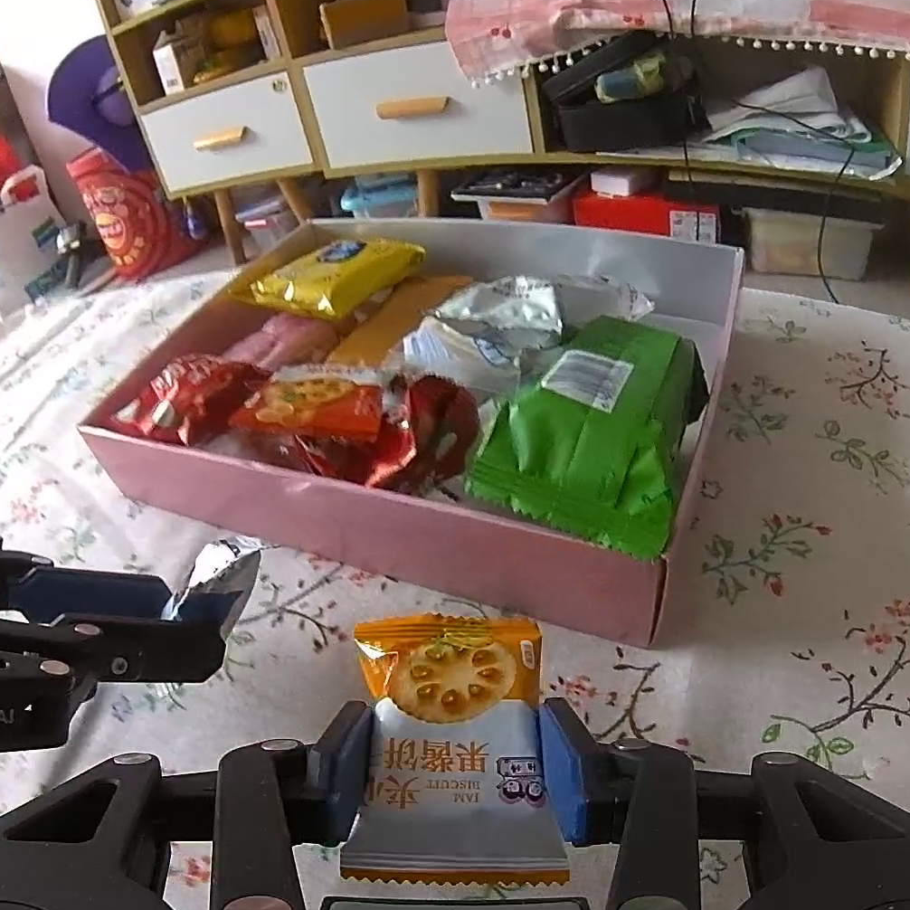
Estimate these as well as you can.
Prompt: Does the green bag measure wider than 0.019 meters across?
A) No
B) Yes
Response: B

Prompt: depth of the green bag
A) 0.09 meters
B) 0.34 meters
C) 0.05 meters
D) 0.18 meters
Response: D

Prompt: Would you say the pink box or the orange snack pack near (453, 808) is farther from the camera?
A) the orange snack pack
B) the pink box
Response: B

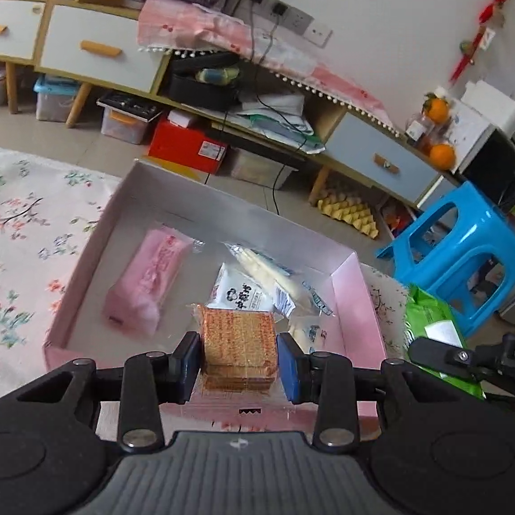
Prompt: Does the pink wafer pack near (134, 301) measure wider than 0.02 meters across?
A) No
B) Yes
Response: B

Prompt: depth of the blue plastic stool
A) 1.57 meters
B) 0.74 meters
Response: B

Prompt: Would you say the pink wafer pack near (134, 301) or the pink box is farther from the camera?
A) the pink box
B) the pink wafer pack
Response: A

